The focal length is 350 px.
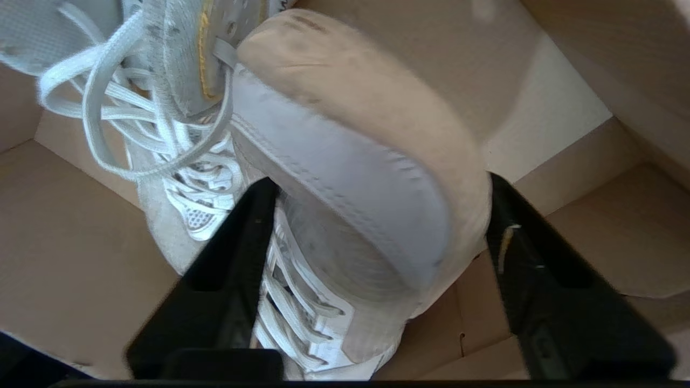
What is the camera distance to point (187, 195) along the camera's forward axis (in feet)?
0.65

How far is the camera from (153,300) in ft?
0.88

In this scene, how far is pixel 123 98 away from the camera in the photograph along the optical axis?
15.1 centimetres

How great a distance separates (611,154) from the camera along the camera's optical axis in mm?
207

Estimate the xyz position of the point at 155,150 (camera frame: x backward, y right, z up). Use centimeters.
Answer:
(-16.6, -9.1, 2.2)

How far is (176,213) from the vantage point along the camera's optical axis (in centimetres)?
20.8

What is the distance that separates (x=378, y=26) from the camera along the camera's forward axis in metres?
0.20

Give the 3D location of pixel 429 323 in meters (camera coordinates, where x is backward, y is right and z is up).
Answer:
(-0.240, 0.057, -0.088)

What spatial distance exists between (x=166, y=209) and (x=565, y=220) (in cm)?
24.2

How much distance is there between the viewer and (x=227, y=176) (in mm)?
183

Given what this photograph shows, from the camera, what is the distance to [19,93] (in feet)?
0.78

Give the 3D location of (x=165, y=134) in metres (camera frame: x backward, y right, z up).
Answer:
(-0.153, -0.080, 0.027)

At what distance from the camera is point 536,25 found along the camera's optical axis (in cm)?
18.2

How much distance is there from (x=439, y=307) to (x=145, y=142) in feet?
0.68
